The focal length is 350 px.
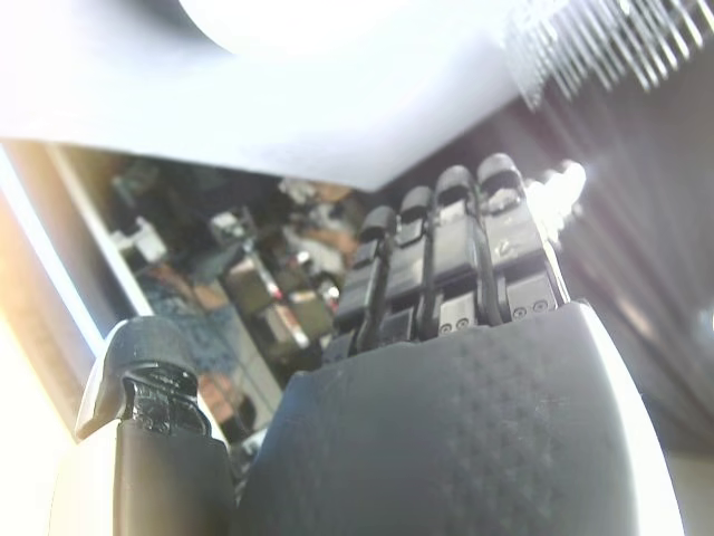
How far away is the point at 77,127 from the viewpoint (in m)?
0.23

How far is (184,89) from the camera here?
247 mm

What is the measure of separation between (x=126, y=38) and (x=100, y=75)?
31 millimetres

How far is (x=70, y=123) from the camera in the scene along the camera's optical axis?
220 millimetres

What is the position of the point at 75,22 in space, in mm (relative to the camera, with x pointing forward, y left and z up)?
(165, 153, 125)

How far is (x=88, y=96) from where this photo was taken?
210 mm

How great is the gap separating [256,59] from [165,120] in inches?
3.34

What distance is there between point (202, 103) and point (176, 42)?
0.06 metres

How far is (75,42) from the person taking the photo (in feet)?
0.57

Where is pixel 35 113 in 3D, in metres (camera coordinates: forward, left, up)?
(0.199, 0.207, 0.095)

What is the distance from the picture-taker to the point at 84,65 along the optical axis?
0.620 ft

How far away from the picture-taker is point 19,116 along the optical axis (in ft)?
0.64

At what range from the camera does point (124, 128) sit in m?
0.25

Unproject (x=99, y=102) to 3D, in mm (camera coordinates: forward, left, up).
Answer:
(218, 181, 110)

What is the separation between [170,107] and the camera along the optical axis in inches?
10.04
